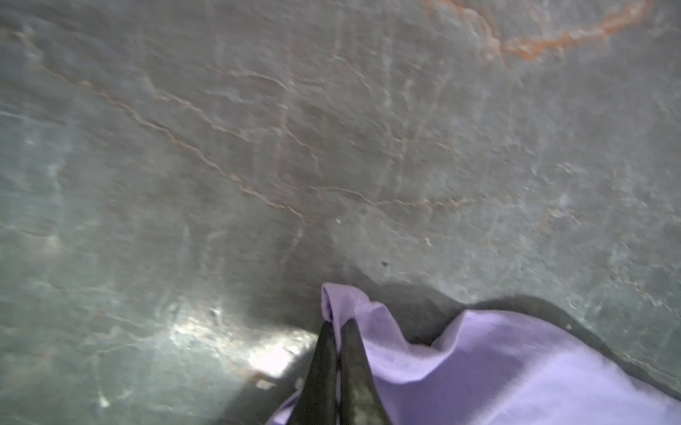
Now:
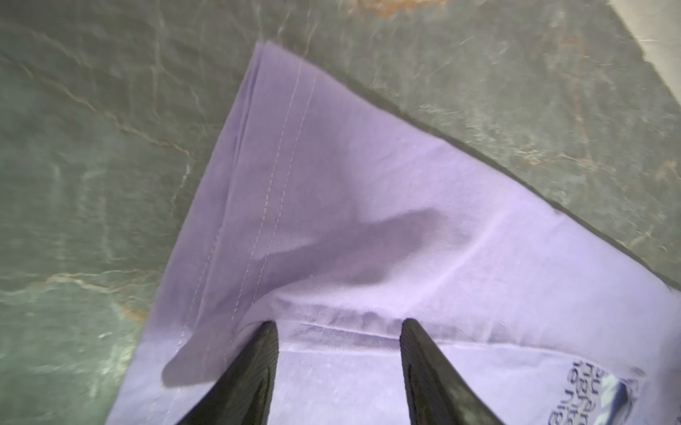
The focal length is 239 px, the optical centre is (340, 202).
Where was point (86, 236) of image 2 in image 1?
[205, 293]
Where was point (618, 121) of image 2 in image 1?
out of view
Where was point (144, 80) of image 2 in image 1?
[270, 143]
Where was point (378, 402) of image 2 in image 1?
out of view
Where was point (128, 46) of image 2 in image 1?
[258, 109]
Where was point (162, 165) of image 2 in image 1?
[276, 228]
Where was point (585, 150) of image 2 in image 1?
out of view
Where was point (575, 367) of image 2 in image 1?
out of view
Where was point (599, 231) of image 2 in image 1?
out of view
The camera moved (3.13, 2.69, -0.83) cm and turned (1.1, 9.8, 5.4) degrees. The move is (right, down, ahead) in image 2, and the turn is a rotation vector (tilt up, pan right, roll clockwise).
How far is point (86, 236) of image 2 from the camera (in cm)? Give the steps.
Match in image 1: (205, 293)
Lens distortion: small
With the camera's turn undone = (205, 293) rotated by (-1.1, -9.8, -5.4) degrees = (154, 326)
Shift in y = 326 - 236 = 90 px
Pixels from centre = 326 - 202 = 124 px
Depth = (focal length · move down - pixels from centre · move ahead) / shift = (239 · 2.69 - 124 · (-0.83)) / 90 = (642.91 - (-102.92)) / 90 = 745.83 / 90 = 8.3 cm
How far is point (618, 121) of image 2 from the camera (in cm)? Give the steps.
Match in image 1: out of view, so can't triangulate
Depth ≈ 18.8 cm
